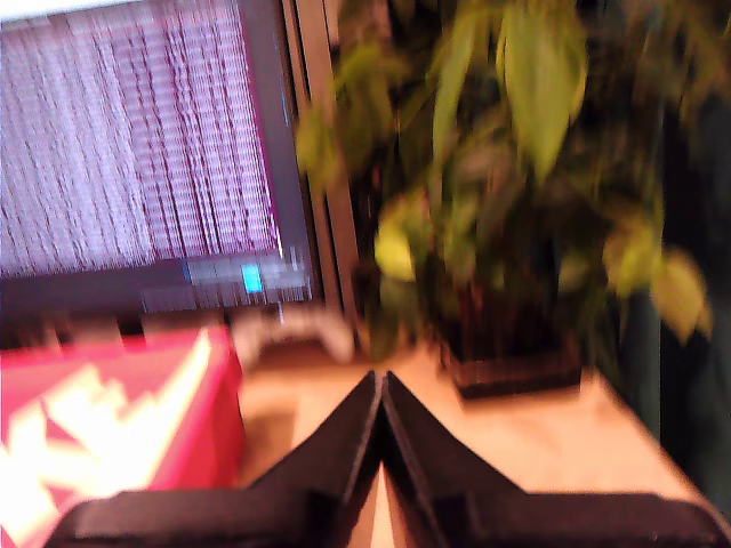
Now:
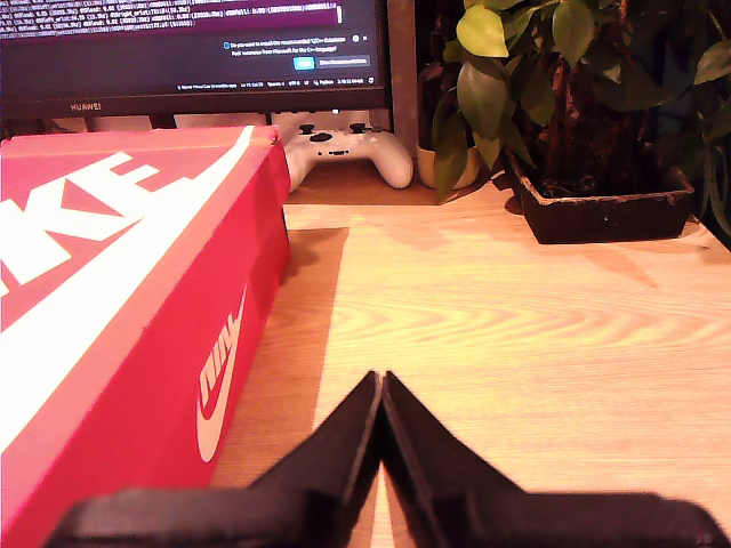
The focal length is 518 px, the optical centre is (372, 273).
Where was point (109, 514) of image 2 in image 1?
on the gripper
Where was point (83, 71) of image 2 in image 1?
[59, 302]
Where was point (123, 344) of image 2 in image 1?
out of view
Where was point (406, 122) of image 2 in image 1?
[345, 306]
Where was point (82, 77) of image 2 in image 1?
[58, 307]
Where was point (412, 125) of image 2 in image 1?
[351, 308]
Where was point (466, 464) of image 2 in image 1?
on the gripper
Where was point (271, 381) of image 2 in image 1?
out of view
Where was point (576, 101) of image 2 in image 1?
[478, 291]
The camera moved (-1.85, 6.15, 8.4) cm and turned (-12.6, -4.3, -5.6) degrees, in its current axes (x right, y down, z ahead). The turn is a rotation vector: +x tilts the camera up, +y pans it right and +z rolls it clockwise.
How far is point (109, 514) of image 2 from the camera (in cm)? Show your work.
In image 1: it moves with the camera, so can't triangulate
Depth ≈ 5.5 cm
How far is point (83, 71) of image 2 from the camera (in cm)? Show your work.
In image 1: (59, 302)
Lens distortion: small
Without the rotation = (59, 302) rotated by (12.6, 4.3, 5.6) degrees = (109, 160)
Disparity in y = 160 - 71 = 89 px
Pixels from centre = 160 - 273 = -113 px
Depth = (focal length · move down - pixels from centre · move ahead) / disparity = (518 · 6.15 - (-113) · 8.4) / 89 = (3185.7 - (-949.2)) / 89 = 4134.9 / 89 = 46.5 cm
